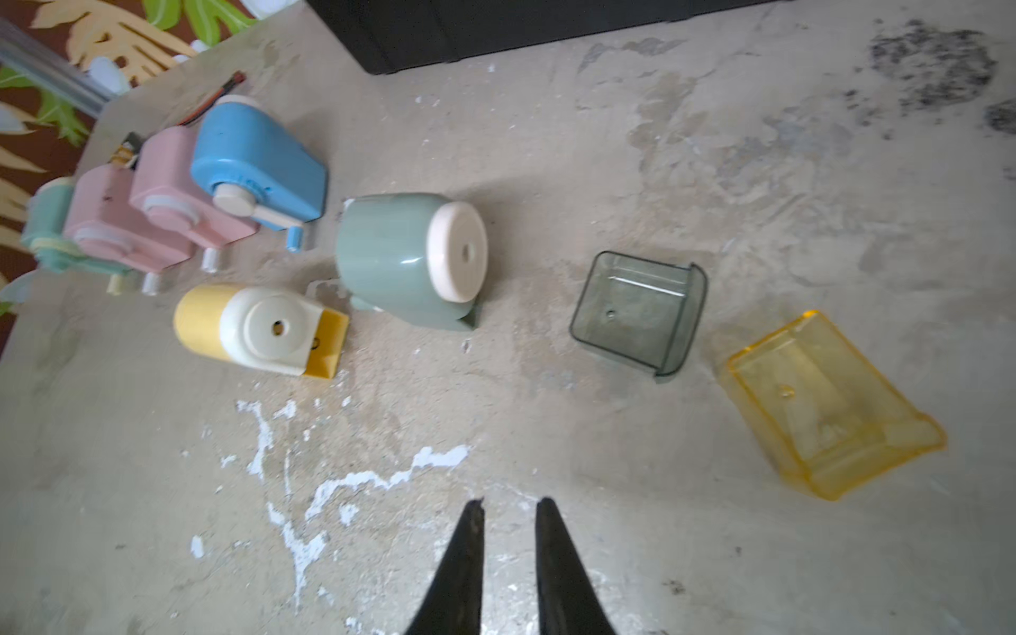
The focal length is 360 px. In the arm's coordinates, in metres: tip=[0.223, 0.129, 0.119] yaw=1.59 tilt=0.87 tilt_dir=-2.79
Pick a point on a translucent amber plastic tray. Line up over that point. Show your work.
Translucent amber plastic tray: pixel (834, 424)
Going straight down, the gripper lands at: (581, 487)
Gap right in the picture ≈ 0.118 m
Gap up in the picture ≈ 0.030 m
Picture right, in the arm's axes = (cos(yaw), sin(yaw)) = (cos(1.59), sin(1.59)) = (-0.019, 1.000)
Picture up, in the arm's axes = (-sin(yaw), cos(yaw)) = (-1.000, -0.019)
Move = gap right × picture right + gap up × picture up = 0.118 × (-0.019, 1.000) + 0.030 × (-1.000, -0.019) = (-0.032, 0.117) m
Goal = tip + move = (0.223, 0.129) + (-0.032, 0.117) = (0.191, 0.246) m
Length of the move = √((-0.032)² + 0.117²) = 0.121 m
Lined up already (within 0.02 m)? 0.121 ≥ 0.02, so no
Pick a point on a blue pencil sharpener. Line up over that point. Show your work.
Blue pencil sharpener: pixel (262, 179)
Going straight down, the gripper lands at: (581, 487)
Gap right in the picture ≈ -0.218 m
Gap up in the picture ≈ 0.197 m
Picture right, in the arm's axes = (cos(yaw), sin(yaw)) = (cos(1.59), sin(1.59)) = (-0.019, 1.000)
Picture up, in the arm's axes = (-sin(yaw), cos(yaw)) = (-1.000, -0.019)
Move = gap right × picture right + gap up × picture up = -0.218 × (-0.019, 1.000) + 0.197 × (-1.000, -0.019) = (-0.193, -0.222) m
Goal = tip + move = (0.223, 0.129) + (-0.193, -0.222) = (0.030, -0.093) m
Length of the move = √((-0.193)² + (-0.222)²) = 0.294 m
Lined up already (within 0.02 m)? 0.294 ≥ 0.02, so no
